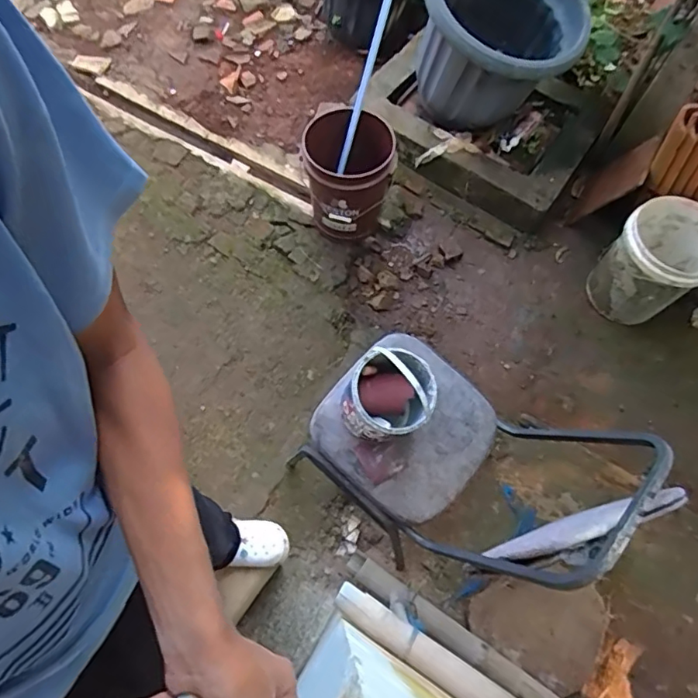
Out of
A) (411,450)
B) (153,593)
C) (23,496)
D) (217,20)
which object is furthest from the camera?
(217,20)

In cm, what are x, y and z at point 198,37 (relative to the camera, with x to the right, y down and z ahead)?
(-67.5, -140.1, 238.8)

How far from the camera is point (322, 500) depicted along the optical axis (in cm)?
163.5

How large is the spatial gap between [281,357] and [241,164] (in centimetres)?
83.6

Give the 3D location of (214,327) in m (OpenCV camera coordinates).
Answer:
(-0.469, -0.074, 1.850)

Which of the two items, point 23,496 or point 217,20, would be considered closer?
point 23,496

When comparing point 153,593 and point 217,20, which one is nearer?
point 153,593

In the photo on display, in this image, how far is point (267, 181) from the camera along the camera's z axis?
207.8 centimetres

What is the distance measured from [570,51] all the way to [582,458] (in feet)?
4.552

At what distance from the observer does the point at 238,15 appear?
8.070 ft

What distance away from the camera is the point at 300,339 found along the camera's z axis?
6.055 ft

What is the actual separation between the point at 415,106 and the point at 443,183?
0.376 meters

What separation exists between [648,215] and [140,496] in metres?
1.940

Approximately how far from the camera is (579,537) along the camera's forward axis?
34.61 inches

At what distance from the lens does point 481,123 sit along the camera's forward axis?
2.138 metres

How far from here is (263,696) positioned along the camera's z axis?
0.403 meters

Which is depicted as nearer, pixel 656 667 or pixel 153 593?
pixel 153 593

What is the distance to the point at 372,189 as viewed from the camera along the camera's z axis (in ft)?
5.714

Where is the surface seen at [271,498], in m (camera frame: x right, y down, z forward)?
(-0.237, 0.458, 1.629)

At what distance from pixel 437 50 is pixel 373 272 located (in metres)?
0.893

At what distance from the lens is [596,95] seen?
2280 mm

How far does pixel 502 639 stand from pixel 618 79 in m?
2.036

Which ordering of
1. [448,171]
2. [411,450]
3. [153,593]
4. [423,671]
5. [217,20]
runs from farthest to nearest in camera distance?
[217,20] > [448,171] > [411,450] > [423,671] > [153,593]
